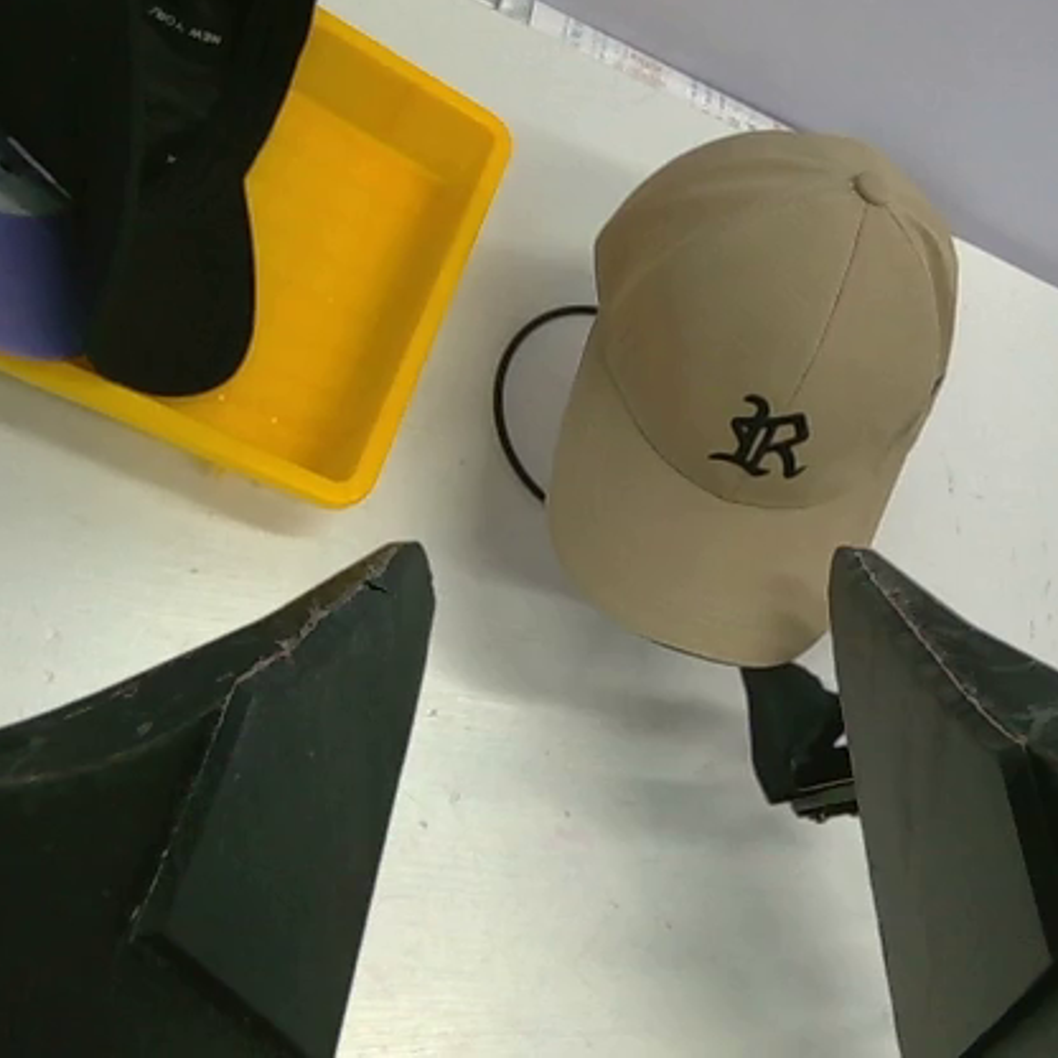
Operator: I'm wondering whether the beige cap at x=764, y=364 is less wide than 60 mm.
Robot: No.
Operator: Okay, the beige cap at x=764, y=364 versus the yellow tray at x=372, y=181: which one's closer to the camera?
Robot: I'd say the beige cap.
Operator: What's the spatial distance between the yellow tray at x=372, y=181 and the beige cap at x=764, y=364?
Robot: That's roughly 12.0 in.
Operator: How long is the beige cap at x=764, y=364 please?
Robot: Around 8.8 in long.
